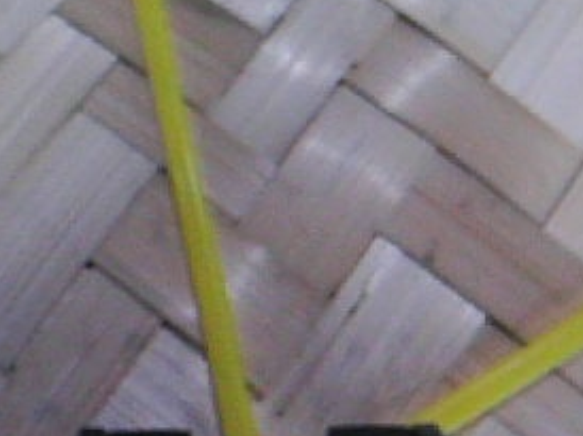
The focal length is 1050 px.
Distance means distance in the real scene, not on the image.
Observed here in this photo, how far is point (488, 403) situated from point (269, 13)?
6.4 cm

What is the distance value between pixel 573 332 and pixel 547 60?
4.1cm

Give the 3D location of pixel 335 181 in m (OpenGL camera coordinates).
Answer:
(0.006, 0.005, -0.149)

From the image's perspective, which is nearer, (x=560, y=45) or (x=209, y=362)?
(x=209, y=362)

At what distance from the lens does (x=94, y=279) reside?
141 millimetres

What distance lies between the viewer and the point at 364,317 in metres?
0.143

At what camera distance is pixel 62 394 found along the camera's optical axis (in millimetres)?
137

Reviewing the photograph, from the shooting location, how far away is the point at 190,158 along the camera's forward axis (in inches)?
5.74

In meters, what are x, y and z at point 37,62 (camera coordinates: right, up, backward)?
(-0.037, 0.023, -0.152)

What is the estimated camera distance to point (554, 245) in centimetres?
14.9

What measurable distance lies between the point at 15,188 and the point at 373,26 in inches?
2.26

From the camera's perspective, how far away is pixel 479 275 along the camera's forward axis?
0.481 feet

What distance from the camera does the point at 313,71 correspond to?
0.153 meters

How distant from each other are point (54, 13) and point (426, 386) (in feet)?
0.251

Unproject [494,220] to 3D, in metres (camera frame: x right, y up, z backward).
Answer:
(0.029, 0.000, -0.149)

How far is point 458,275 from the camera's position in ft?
0.481

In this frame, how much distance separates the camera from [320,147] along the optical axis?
5.90 inches

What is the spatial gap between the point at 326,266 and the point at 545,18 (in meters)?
0.052
